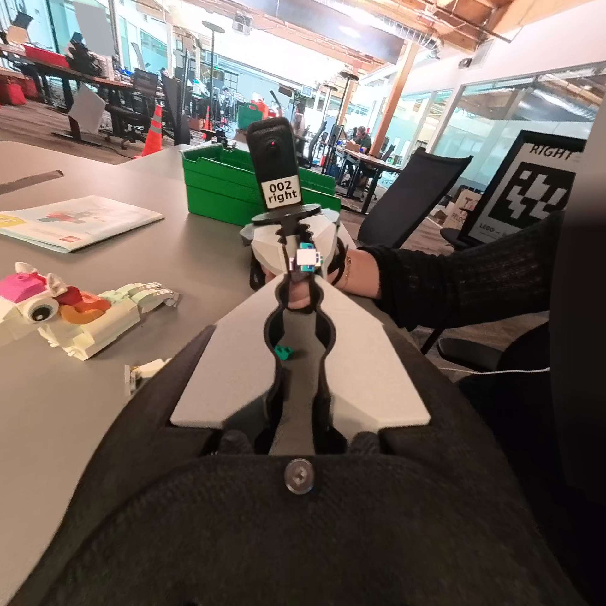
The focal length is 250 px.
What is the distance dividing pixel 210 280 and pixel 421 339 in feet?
5.684

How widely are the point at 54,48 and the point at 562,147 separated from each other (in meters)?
6.851

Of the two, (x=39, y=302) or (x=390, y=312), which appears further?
(x=390, y=312)

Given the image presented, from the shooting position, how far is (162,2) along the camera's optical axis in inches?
185.92

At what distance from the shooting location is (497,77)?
3.991 meters

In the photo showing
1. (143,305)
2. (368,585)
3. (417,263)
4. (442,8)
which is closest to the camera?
(368,585)

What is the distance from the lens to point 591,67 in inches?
118.88

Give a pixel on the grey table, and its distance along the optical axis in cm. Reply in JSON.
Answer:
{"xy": [203, 249], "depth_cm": 38.6}

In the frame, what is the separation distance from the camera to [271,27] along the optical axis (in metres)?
4.908

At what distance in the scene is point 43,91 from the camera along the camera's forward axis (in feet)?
13.826

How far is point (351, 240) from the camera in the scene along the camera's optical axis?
0.594 meters

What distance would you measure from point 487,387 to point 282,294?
1.141 feet

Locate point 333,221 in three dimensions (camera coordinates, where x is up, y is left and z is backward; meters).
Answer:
(0.068, -0.025, -0.212)

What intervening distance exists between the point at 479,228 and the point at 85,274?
0.967 m

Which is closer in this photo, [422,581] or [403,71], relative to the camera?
[422,581]

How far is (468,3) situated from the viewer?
402.2 cm

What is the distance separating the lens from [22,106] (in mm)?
4065

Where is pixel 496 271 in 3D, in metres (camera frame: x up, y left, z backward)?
(0.041, -0.253, -0.333)
